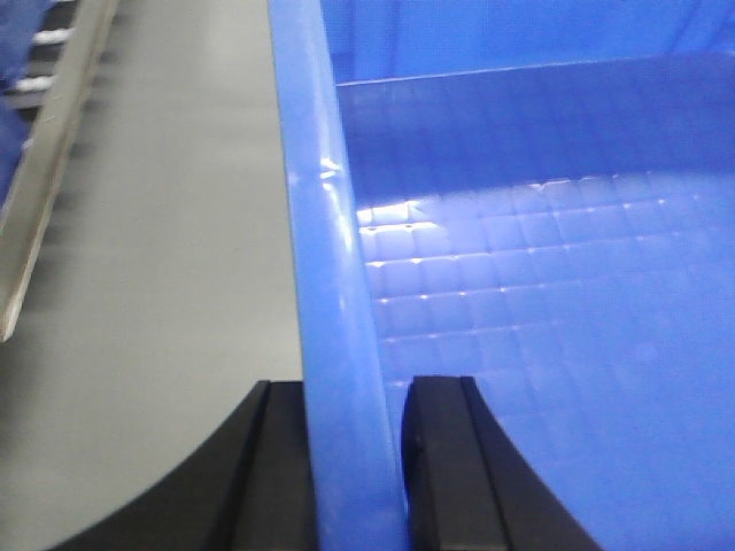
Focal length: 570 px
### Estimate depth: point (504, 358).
26.6 cm

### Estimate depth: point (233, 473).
7.9 cm

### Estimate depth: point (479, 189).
30.1 cm

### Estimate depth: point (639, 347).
27.8 cm

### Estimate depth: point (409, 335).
28.8 cm

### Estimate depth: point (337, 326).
10.7 cm

